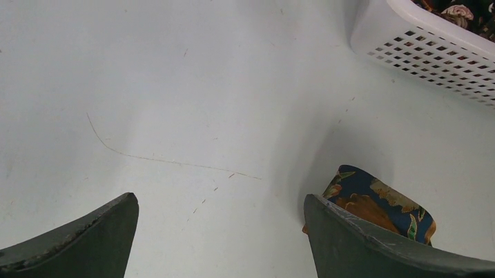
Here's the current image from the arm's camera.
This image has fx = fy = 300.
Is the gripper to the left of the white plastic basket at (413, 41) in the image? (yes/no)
Yes.
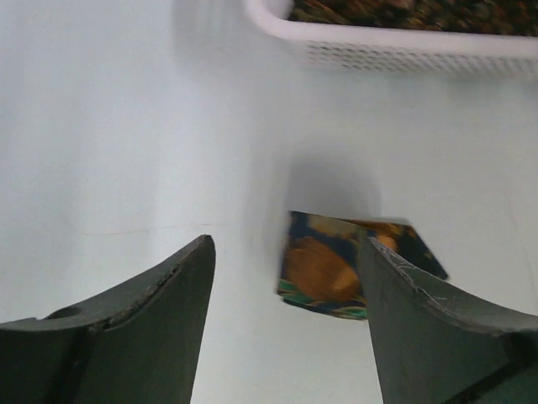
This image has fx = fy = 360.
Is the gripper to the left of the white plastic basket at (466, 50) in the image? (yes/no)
Yes.
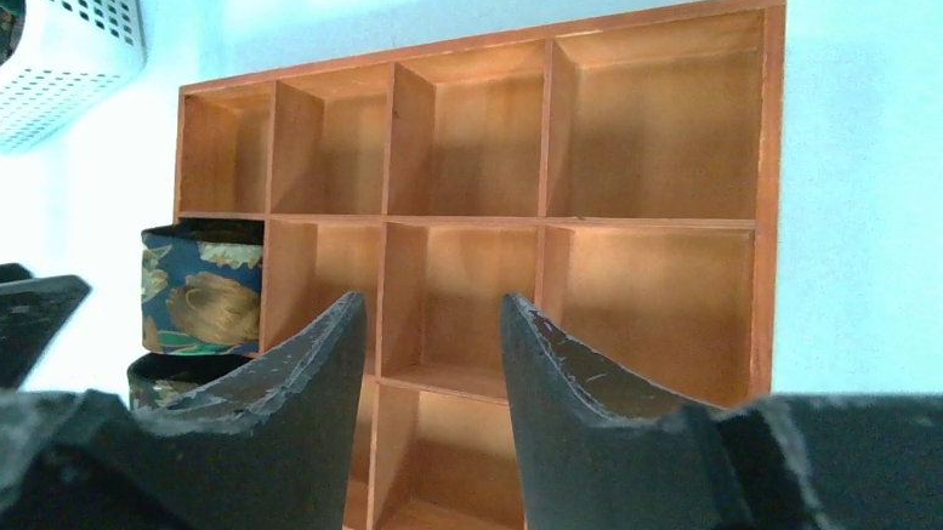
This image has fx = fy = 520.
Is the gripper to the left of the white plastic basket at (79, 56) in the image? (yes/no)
No.
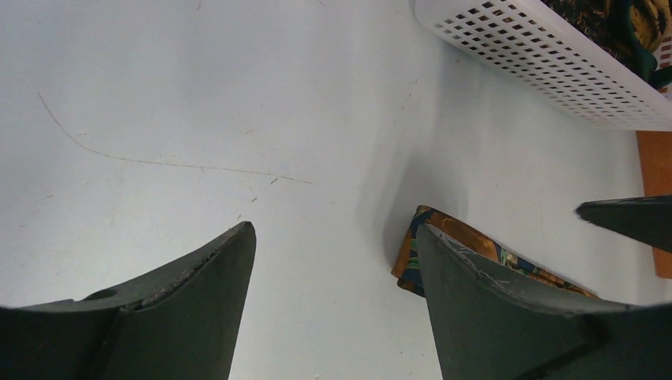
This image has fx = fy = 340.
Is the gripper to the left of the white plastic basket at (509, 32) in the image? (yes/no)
Yes.
